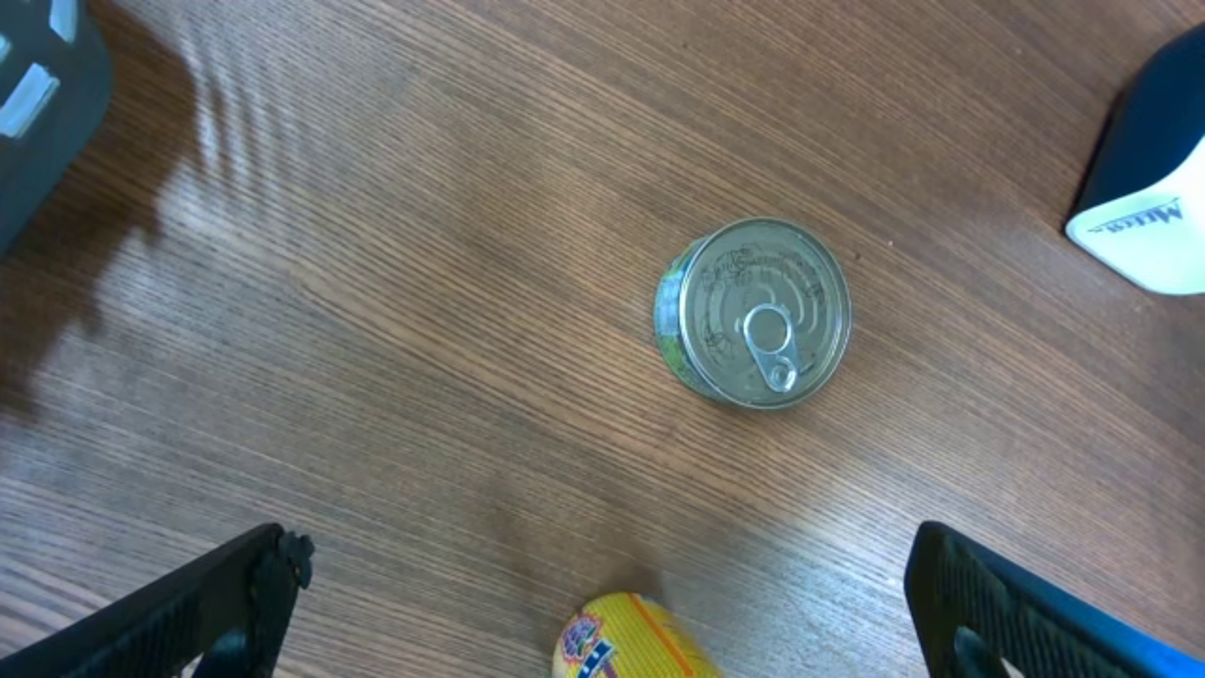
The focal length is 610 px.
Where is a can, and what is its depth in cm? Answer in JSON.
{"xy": [750, 307], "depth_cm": 24.3}
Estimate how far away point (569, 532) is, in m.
0.253
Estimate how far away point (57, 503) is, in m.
0.208
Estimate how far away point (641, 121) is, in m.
0.265
